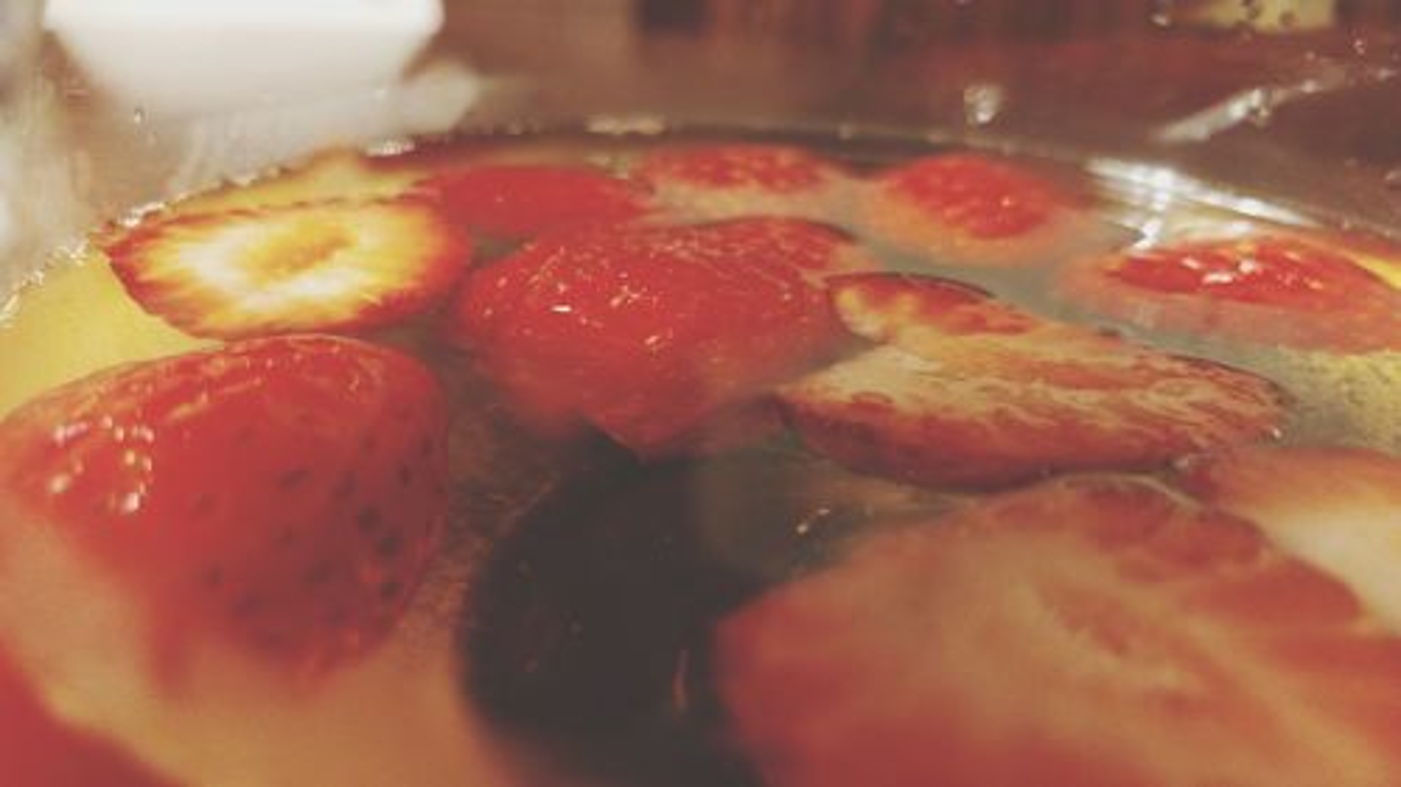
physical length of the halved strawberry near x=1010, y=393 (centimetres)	3.5
